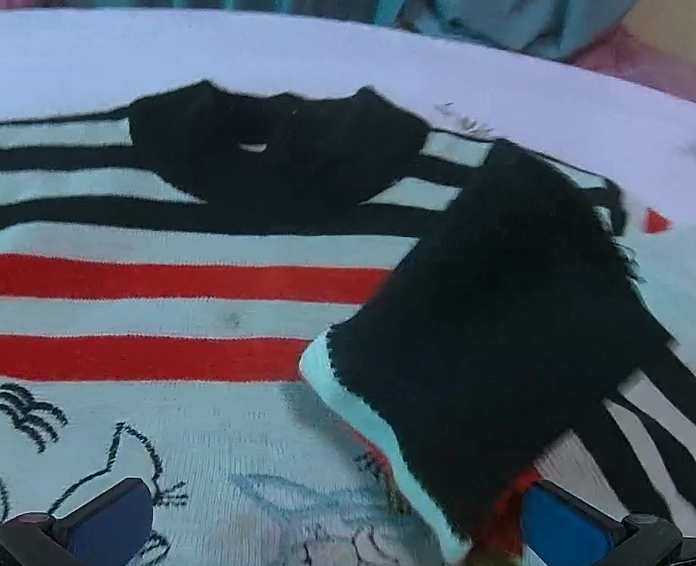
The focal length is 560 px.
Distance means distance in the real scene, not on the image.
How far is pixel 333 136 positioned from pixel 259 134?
37mm

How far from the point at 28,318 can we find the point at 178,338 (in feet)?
0.18

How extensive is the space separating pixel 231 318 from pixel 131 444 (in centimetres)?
5.6

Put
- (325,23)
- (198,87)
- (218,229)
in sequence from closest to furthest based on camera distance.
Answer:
(218,229) < (198,87) < (325,23)

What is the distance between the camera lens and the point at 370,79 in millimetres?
338

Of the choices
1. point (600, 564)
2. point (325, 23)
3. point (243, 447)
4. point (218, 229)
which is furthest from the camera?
point (325, 23)

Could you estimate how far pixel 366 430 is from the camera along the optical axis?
0.506 feet

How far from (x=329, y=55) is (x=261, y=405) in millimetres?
265

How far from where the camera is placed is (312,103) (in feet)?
0.95

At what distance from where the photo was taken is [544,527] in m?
0.11

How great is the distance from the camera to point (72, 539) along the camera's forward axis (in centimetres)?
8.9

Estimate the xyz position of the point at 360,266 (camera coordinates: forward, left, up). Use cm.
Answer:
(21.9, -0.5, 0.6)

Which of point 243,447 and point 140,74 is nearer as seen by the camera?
point 243,447

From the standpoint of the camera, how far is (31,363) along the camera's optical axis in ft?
0.53

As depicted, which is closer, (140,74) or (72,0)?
(140,74)

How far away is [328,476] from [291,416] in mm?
23

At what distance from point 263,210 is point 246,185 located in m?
0.02

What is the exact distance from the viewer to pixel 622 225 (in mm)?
268

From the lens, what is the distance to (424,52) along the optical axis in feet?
1.26

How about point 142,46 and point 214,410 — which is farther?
point 142,46

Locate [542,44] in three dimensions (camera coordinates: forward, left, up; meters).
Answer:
(1.279, -0.488, 0.614)

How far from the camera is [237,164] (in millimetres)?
246

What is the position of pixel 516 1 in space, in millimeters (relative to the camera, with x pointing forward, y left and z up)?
(1191, -400, 682)
